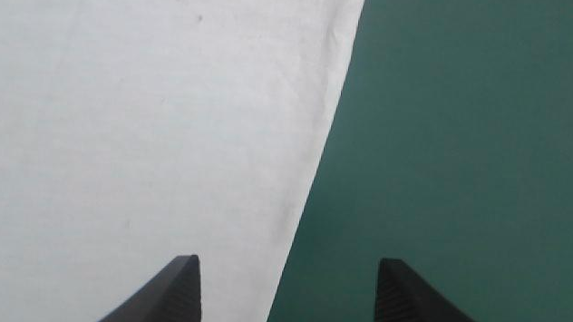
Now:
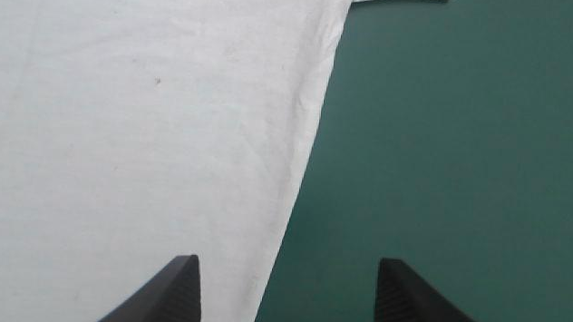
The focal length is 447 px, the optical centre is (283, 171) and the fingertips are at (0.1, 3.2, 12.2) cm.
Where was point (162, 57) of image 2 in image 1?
out of view
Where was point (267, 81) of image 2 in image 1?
[301, 15]
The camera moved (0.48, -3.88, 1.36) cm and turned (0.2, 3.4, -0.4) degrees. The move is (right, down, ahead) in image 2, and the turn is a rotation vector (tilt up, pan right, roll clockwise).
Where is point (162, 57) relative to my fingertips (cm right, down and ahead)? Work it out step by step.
Match in image 1: out of view, so can't triangulate
Depth by eye ≈ 24.2 cm
Right of the camera = (x - centre x) × depth / focal length = (162 - 283) × 24.2 / 447 = -6.6 cm
Down from the camera = (y - centre y) × depth / focal length = (57 - 171) × 24.2 / 447 = -6.2 cm
From the fingertips = (right, down, depth) - fingertips = (-6.6, -6.2, 24.2) - (0.1, 3.2, 12.2) = (-6.7, -9.4, 12.0) cm
Between the fingers? no
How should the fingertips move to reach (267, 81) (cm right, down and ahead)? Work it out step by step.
Match in image 1: (301, 15)
Lens distortion: small
With the camera's turn undone = (301, 15) rotated by (-0.2, -3.4, 0.4) degrees = (276, 17)
Parallax in y = 17 - 81 = -64 px
Pixels from centre = 17 - 171 = -154 px
Depth = (focal length × move down - pixels from centre × move ahead) / parallax = (447 × (-3.88) - (-154) × 1.36) / (-64) = (-1734.36 - (-209.44)) / (-64) = -1524.92 / (-64) = 23.8 cm
Right of the camera = (x - centre x) × depth / focal length = (267 - 283) × 23.8 / 447 = -0.9 cm
Down from the camera = (y - centre y) × depth / focal length = (81 - 171) × 23.8 / 447 = -4.8 cm
From the fingertips = (right, down, depth) - fingertips = (-0.9, -4.8, 23.8) - (0.1, 3.2, 12.2) = (-1.0, -8.0, 11.6) cm
Between the fingers? no
